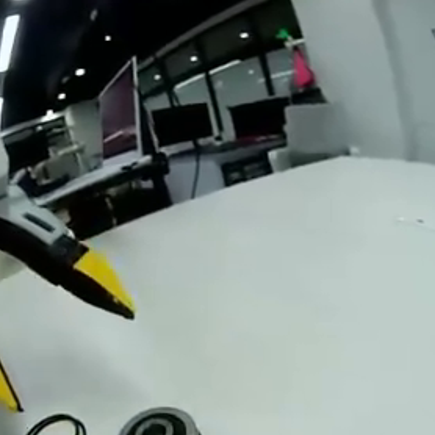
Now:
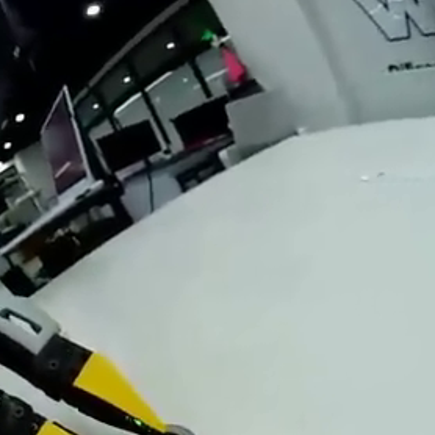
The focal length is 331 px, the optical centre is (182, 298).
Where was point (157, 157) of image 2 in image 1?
[207, 141]
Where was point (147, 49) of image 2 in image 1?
[220, 33]
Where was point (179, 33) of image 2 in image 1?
[255, 26]
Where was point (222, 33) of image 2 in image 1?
[298, 36]
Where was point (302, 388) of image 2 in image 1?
[300, 408]
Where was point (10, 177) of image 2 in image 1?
[57, 127]
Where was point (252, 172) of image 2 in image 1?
[298, 181]
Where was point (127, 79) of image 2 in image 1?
[194, 58]
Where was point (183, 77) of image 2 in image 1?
[250, 69]
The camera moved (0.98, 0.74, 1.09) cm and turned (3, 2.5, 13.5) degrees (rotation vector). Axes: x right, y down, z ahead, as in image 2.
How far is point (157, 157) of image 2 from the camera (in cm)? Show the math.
Same point in image 1: (207, 141)
Lens distortion: too large to triangulate
Estimated depth ~ 263.1 cm
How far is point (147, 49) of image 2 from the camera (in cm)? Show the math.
Same point in image 1: (220, 33)
Lens distortion: too large to triangulate
Estimated depth ~ 308.5 cm
